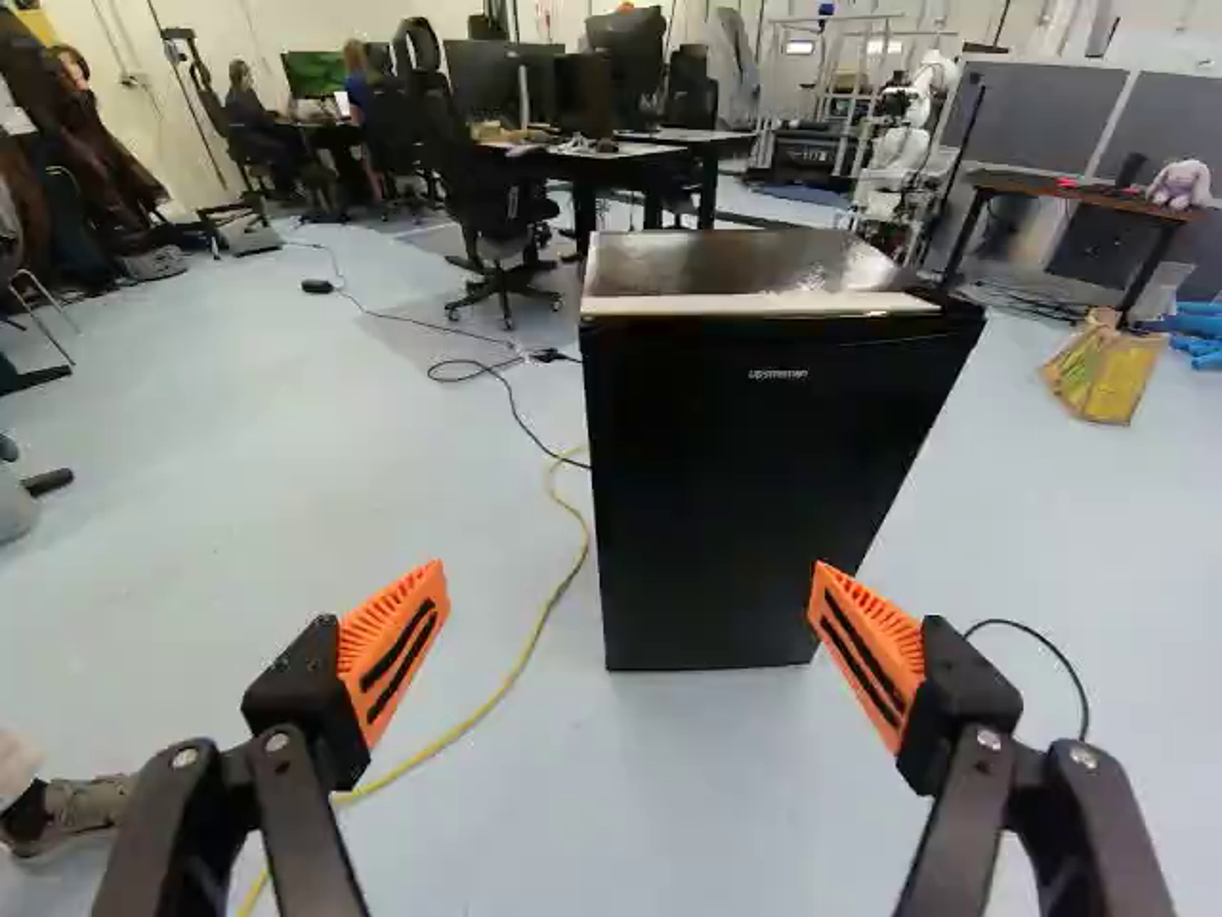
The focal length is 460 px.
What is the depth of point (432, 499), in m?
1.41
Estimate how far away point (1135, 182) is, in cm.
229.2
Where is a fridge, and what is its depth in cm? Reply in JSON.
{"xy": [764, 478], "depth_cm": 64.3}
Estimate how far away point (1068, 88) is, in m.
2.25
